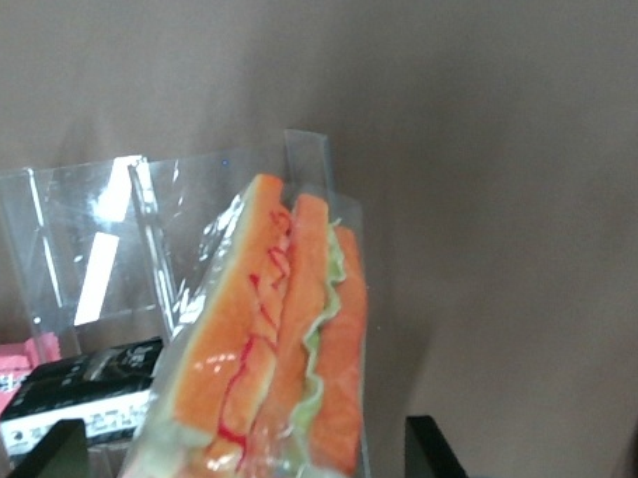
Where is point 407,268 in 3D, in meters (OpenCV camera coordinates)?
(0.062, 0.021, 0.387)

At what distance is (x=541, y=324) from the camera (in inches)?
16.19

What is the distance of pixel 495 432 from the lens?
1.403 feet

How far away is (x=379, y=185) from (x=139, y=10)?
7.50 inches

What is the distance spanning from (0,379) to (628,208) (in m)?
0.430

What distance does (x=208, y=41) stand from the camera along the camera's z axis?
336 mm

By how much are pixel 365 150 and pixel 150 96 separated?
0.144m

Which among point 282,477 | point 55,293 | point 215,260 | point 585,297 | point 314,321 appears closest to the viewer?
point 282,477

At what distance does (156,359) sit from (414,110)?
0.229 metres

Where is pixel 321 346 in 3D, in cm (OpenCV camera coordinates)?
(0.1, 2.9, 14.8)

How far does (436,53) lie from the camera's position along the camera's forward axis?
356mm

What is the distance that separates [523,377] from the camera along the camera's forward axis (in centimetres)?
42.0

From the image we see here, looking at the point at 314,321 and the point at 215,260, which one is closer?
the point at 314,321

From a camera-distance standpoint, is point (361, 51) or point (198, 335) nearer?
point (198, 335)

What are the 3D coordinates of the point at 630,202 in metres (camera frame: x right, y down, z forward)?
(0.222, -0.026, 0.398)

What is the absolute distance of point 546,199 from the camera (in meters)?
0.389

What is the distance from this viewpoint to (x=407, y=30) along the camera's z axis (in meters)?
0.351

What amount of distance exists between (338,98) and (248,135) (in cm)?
6.3

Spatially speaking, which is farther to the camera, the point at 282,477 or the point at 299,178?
the point at 299,178

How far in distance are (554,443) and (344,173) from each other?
0.276 m

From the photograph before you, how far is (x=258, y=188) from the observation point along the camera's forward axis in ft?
0.654

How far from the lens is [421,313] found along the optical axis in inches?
15.62

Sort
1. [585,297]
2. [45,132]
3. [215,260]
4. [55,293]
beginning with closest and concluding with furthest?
[215,260] → [45,132] → [55,293] → [585,297]
